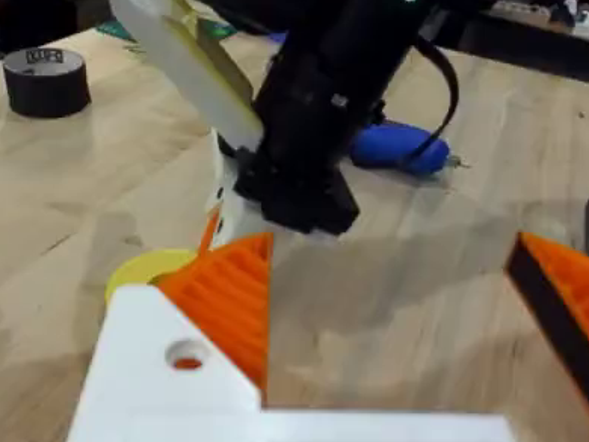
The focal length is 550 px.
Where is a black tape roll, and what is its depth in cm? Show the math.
Position in the image: (44, 71)
Edges: (8, 89), (85, 76)
Apparent size = sqrt((85 - 8)**2 + (89 - 76)**2) = 78 px
True size ~ 7.9 cm
Depth = focal length * true size / apparent size = 550 * 7.9 / 78 = 55.7 cm
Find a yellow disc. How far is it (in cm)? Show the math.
Position in the image: (156, 264)
Edges: (106, 286), (184, 250)
Apparent size = sqrt((184 - 106)**2 + (286 - 250)**2) = 86 px
True size ~ 6.3 cm
Depth = focal length * true size / apparent size = 550 * 6.3 / 86 = 40.3 cm
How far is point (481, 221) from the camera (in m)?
0.510
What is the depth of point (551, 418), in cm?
33.8
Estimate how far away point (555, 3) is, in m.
1.630
